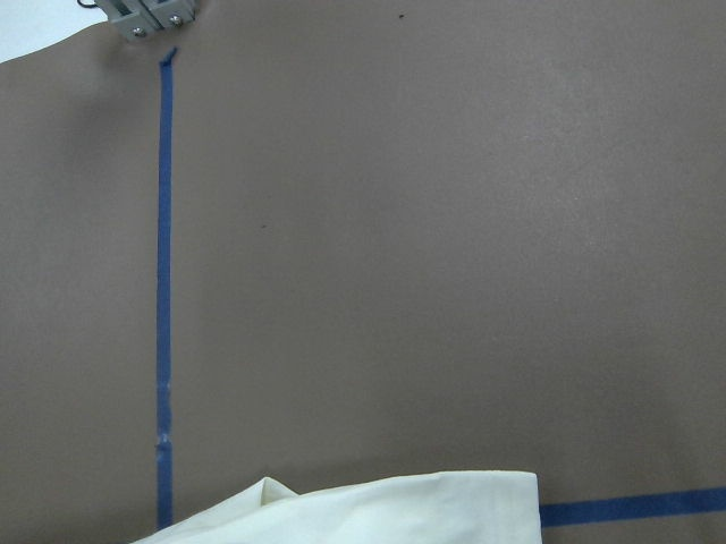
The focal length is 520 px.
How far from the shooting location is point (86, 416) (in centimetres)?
33.8

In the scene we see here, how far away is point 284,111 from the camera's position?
0.37 meters

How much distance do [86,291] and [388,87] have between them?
0.25m

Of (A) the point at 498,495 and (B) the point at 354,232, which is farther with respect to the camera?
(B) the point at 354,232

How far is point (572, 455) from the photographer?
26.1 centimetres

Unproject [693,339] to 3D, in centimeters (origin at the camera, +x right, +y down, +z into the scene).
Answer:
(16.5, 3.5, 26.2)

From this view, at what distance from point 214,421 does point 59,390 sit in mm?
119

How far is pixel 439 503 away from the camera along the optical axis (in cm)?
26.7

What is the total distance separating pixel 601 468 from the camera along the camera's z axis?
255 millimetres

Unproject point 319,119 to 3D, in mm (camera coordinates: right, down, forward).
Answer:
(-31, -104, 360)

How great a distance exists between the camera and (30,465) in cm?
33.8

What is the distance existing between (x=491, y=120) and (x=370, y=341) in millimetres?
156

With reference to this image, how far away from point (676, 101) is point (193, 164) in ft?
1.02

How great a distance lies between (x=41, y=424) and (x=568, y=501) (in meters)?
0.33

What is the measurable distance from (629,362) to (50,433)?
13.88 inches

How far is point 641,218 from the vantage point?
286mm

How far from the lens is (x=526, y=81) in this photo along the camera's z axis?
328 millimetres

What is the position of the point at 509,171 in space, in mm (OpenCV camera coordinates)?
(87, -59, 313)

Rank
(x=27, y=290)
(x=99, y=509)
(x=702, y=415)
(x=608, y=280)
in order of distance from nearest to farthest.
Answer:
1. (x=702, y=415)
2. (x=608, y=280)
3. (x=99, y=509)
4. (x=27, y=290)

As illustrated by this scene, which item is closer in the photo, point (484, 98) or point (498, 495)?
point (498, 495)

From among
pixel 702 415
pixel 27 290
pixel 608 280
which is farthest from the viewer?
pixel 27 290

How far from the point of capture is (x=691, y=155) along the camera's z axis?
0.947 ft

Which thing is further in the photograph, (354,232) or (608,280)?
(354,232)
